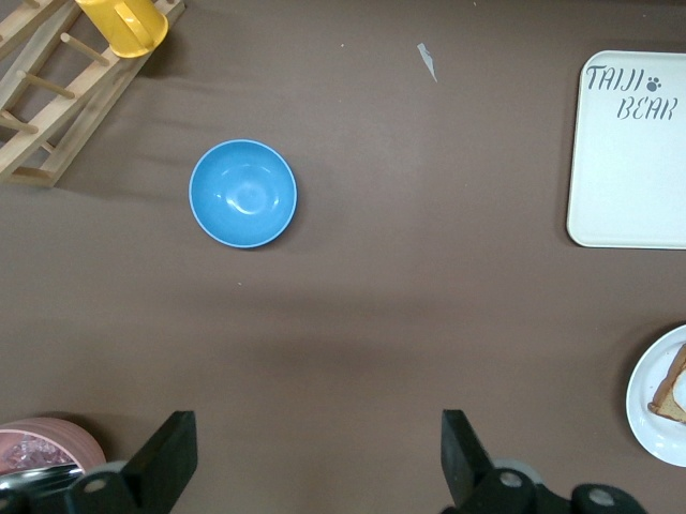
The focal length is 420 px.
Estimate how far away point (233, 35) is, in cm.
54.1
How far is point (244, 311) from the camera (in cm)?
58.6
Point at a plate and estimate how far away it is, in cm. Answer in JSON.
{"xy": [658, 434], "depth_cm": 61.0}
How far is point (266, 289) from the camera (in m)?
0.58
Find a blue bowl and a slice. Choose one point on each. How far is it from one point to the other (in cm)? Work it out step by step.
Blue bowl: pixel (241, 190), depth ≈ 55.4 cm
Slice: pixel (668, 404), depth ≈ 59.6 cm
Difference across the image ≈ 67.7 cm
Depth difference = 59.6 − 55.4 = 4.2 cm
Straight-line distance = √(difference across the image² + depth difference²) = √(67.7² + 4.2²) = 67.8 cm
